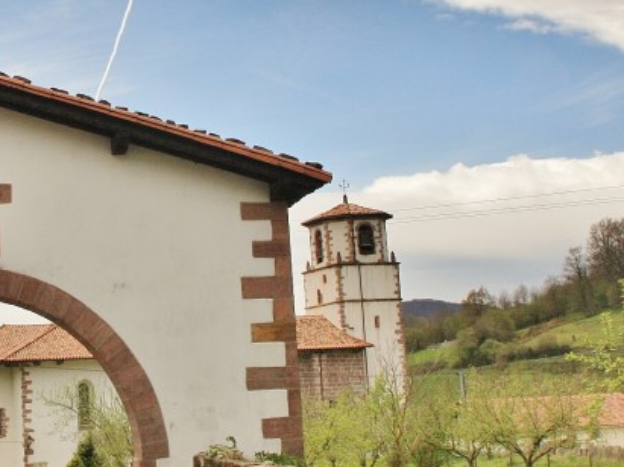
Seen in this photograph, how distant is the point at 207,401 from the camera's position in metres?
14.1

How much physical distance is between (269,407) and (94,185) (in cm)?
295

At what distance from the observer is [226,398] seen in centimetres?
1413

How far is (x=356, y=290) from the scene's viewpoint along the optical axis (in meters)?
64.2

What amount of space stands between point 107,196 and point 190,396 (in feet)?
7.42

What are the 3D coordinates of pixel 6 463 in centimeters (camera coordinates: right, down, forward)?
(-1126, 853, 4935)

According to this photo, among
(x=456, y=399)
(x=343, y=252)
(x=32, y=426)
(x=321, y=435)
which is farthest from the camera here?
(x=343, y=252)

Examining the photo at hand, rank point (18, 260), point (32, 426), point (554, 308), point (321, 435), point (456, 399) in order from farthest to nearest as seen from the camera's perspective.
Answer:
point (554, 308) → point (32, 426) → point (456, 399) → point (321, 435) → point (18, 260)

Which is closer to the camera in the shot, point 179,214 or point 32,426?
point 179,214

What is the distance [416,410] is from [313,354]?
21.9 m

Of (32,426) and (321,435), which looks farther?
(32,426)

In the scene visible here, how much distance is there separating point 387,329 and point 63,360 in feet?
70.5

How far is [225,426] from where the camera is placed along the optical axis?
46.3 ft

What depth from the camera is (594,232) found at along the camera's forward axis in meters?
80.0

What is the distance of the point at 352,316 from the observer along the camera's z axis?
63939 mm

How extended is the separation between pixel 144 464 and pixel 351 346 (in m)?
40.0

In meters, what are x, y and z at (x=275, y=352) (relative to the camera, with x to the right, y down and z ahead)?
(-0.39, 1.25, 14.30)

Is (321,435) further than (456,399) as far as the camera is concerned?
No

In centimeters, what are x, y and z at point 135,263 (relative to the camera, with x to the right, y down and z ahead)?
(-184, 31, 1402)

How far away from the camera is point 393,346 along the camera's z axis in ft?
216

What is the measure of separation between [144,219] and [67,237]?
0.84 metres

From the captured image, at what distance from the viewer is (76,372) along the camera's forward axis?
47.8 meters

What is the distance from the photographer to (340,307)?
6394 cm
